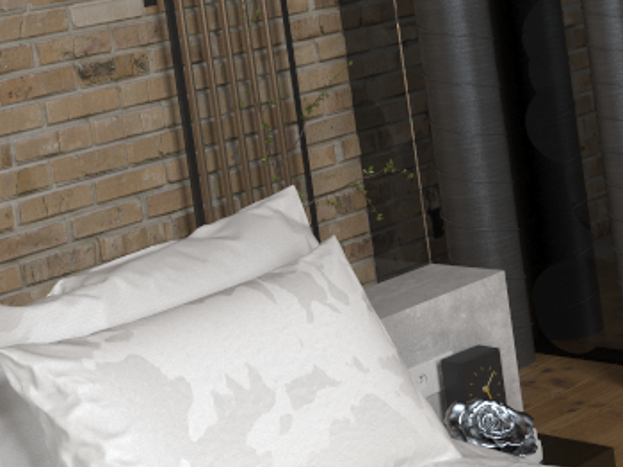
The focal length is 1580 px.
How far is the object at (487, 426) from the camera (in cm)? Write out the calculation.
Opposite edges: (446, 412), (539, 439)
Real size ≈ 18.4 cm
Size in the image = √((539 - 446)² + (439 - 412)²) = 97 px
Depth = focal length × real size / size in the image = 1580 × 18.4 / 97 = 299.7 cm
